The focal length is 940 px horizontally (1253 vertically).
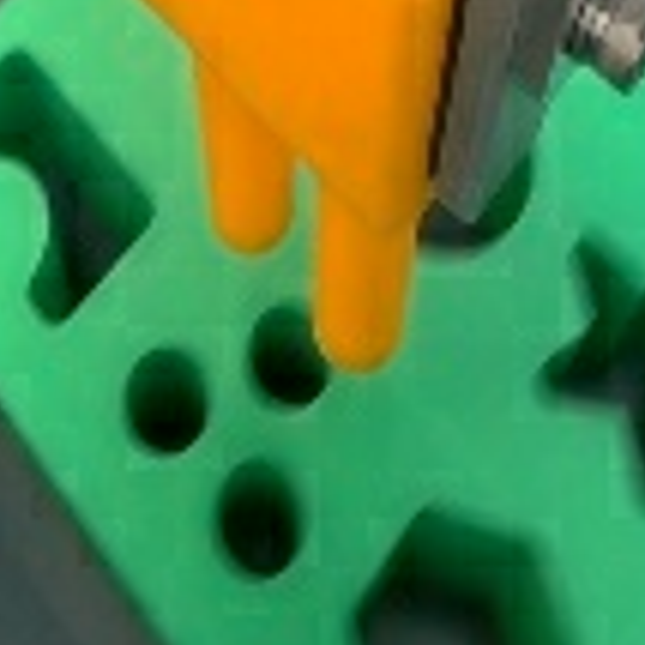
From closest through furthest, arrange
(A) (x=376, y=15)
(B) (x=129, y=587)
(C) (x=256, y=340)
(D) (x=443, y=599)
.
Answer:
(A) (x=376, y=15) < (B) (x=129, y=587) < (C) (x=256, y=340) < (D) (x=443, y=599)

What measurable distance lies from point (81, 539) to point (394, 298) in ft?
0.44

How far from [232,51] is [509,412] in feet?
0.42

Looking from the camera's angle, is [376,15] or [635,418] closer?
[376,15]

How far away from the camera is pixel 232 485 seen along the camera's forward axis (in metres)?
0.23

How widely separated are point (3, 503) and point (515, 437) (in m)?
0.15

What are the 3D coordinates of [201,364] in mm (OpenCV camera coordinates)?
(-31, 8, 239)

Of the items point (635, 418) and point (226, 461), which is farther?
point (635, 418)

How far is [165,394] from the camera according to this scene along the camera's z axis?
0.25 metres

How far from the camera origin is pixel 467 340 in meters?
0.25

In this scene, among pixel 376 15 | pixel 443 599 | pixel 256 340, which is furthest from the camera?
pixel 443 599

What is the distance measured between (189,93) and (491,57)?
0.17 m

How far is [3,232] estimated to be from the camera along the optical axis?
9.74 inches

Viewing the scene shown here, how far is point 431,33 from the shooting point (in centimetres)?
11.0

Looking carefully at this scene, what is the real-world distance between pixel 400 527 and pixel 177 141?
0.10 m

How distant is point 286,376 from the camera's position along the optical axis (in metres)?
0.26

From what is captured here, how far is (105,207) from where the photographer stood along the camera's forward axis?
11.29 inches

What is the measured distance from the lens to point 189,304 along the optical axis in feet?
0.80

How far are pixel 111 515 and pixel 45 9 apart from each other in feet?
0.39

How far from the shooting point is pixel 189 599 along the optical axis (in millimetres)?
220

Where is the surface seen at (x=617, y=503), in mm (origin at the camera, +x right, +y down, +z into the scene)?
(70, 32, 235)

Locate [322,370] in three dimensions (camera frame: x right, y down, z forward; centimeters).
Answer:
(0.0, 0.9, 26.0)
